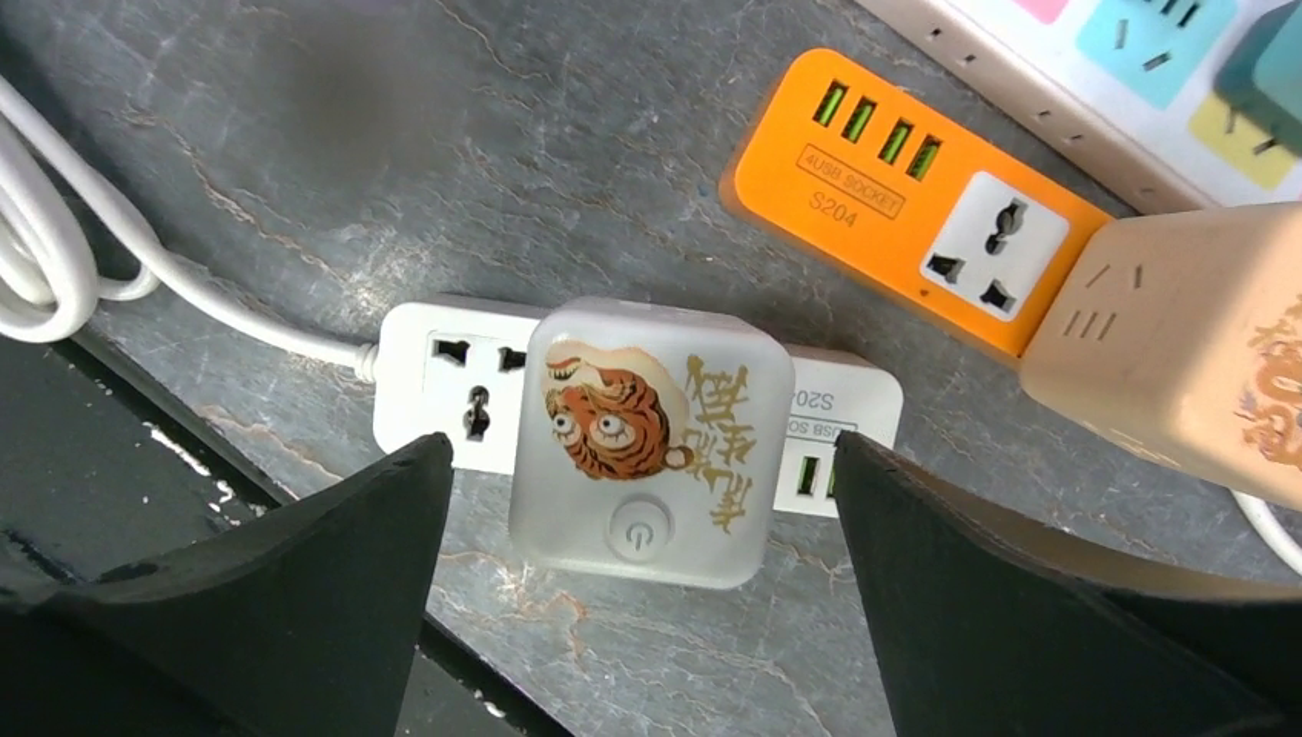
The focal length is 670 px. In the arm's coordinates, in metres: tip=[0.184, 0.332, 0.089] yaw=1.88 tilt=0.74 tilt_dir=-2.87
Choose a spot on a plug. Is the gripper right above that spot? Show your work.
Plug: pixel (653, 438)
Going straight down, the gripper lands at: (642, 447)
Error right in the image: about 0.002 m
Error up in the image: about 0.006 m
Image right, in the arm's axes = (cos(yaw), sin(yaw)) = (cos(1.88), sin(1.88)) = (-0.304, 0.953)
Image up, in the arm's axes = (-sin(yaw), cos(yaw)) = (-0.953, -0.304)
Move = error right * image right + error up * image up = 0.002 * (-0.304, 0.953) + 0.006 * (-0.953, -0.304) = (-0.006, 0.000) m
Target = tip + move = (0.184, 0.332) + (-0.006, 0.000) = (0.178, 0.332) m
Distance to move = sqrt((-0.006)^2 + 0.000^2) = 0.006 m
Lined up (within 0.02 m)? 0.006 < 0.02, so yes
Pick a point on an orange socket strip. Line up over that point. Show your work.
Orange socket strip: pixel (860, 185)
Going straight down, the gripper lands at: (642, 447)
Error right in the image: about 0.063 m
Error up in the image: about 0.064 m
Image right, in the arm's axes = (cos(yaw), sin(yaw)) = (cos(1.88), sin(1.88)) = (-0.304, 0.953)
Image up, in the arm's axes = (-sin(yaw), cos(yaw)) = (-0.953, -0.304)
Move = error right * image right + error up * image up = 0.063 * (-0.304, 0.953) + 0.064 * (-0.953, -0.304) = (-0.080, 0.041) m
Target = tip + move = (0.184, 0.332) + (-0.080, 0.041) = (0.104, 0.373) m
Distance to move = sqrt((-0.080)^2 + 0.041^2) = 0.090 m
Already lined up (within 0.02 m)? 0.090 >= 0.02, so no
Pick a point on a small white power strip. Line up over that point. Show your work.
Small white power strip: pixel (446, 376)
Going straight down, the gripper lands at: (642, 447)
Error right in the image: about -0.058 m
Error up in the image: about 0.009 m
Image right, in the arm's axes = (cos(yaw), sin(yaw)) = (cos(1.88), sin(1.88)) = (-0.304, 0.953)
Image up, in the arm's axes = (-sin(yaw), cos(yaw)) = (-0.953, -0.304)
Move = error right * image right + error up * image up = -0.058 * (-0.304, 0.953) + 0.009 * (-0.953, -0.304) = (0.009, -0.058) m
Target = tip + move = (0.184, 0.332) + (0.009, -0.058) = (0.193, 0.274) m
Distance to move = sqrt(0.009^2 + (-0.058)^2) = 0.059 m
Already lined up (within 0.02 m)? 0.059 >= 0.02, so no
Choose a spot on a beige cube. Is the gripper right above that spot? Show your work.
Beige cube: pixel (1183, 338)
Going straight down, the gripper lands at: (642, 447)
Error right in the image: about 0.119 m
Error up in the image: about 0.025 m
Image right, in the arm's axes = (cos(yaw), sin(yaw)) = (cos(1.88), sin(1.88)) = (-0.304, 0.953)
Image up, in the arm's axes = (-sin(yaw), cos(yaw)) = (-0.953, -0.304)
Move = error right * image right + error up * image up = 0.119 * (-0.304, 0.953) + 0.025 * (-0.953, -0.304) = (-0.060, 0.106) m
Target = tip + move = (0.184, 0.332) + (-0.060, 0.106) = (0.124, 0.438) m
Distance to move = sqrt((-0.060)^2 + 0.106^2) = 0.122 m
Lined up (within 0.02 m)? 0.122 >= 0.02, so no
